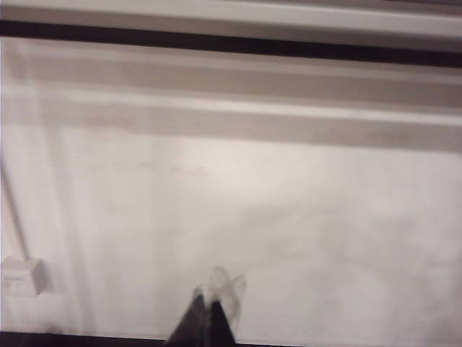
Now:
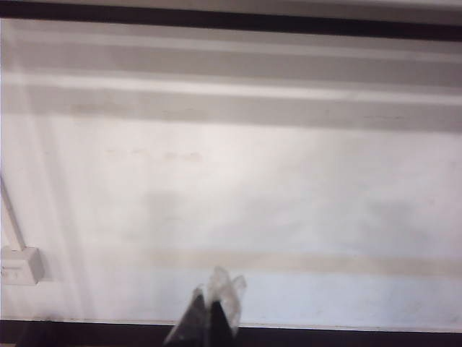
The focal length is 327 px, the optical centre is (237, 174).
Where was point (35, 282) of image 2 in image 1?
[37, 293]
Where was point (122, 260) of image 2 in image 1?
[125, 272]
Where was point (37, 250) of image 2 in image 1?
[40, 261]
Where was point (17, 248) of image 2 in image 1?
[21, 258]
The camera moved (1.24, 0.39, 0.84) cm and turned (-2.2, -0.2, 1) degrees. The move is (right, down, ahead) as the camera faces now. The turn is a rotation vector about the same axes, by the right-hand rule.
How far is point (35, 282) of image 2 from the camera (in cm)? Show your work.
Match in image 1: (37, 293)
Lens distortion: small
With the camera's turn undone = (37, 293) rotated by (2.2, 0.2, -1) degrees = (43, 282)
Disparity in x = 43 - 35 = 8 px, too small to triangulate
Depth: about 72.3 cm
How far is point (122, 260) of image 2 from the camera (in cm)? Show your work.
Match in image 1: (125, 272)
Lens distortion: small
With the camera's turn undone = (125, 272) rotated by (2.2, 0.2, -1) degrees = (129, 260)
Disparity in x = 129 - 122 = 7 px, too small to triangulate
Depth: about 73.0 cm
